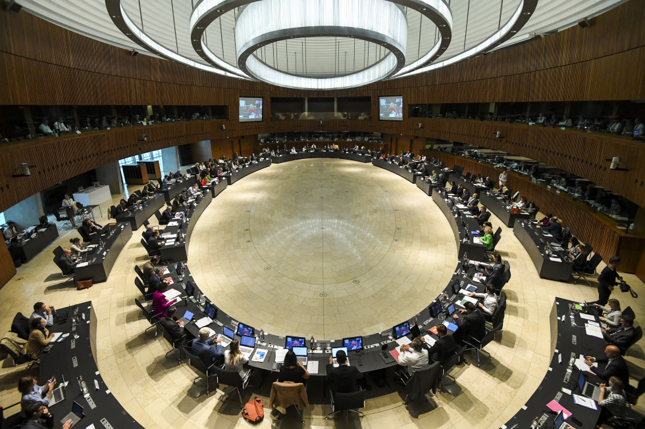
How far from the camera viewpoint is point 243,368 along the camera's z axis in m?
5.07

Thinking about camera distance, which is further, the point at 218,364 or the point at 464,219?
the point at 464,219

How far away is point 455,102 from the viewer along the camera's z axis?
17.9 meters

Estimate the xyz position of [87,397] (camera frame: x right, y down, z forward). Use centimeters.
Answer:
(-340, 265, 448)

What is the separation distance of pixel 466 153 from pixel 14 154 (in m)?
20.2

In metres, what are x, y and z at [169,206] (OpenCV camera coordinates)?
(-6.93, -0.36, 14.02)

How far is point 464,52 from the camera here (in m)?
8.79

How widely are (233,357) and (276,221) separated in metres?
8.36

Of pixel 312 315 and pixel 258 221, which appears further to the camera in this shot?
pixel 258 221

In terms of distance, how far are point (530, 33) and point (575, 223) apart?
285 inches

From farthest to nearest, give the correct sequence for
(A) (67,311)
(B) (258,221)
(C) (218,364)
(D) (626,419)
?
(B) (258,221) → (A) (67,311) → (C) (218,364) → (D) (626,419)

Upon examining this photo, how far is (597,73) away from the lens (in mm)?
9062

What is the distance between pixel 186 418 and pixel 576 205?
41.0 ft

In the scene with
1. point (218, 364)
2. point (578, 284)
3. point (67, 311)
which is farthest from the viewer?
point (578, 284)

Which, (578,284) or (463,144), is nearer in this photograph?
(578,284)

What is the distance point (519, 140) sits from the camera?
13523 mm

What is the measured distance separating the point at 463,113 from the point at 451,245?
1133 centimetres

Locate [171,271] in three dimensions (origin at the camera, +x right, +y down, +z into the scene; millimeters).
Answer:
(-3772, 1430, 7734)

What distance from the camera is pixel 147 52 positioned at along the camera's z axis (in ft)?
48.3

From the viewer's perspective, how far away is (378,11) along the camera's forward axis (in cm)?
612

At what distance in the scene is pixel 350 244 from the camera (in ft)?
36.0

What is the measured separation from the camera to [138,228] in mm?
11867

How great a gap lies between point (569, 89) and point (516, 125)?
138 inches
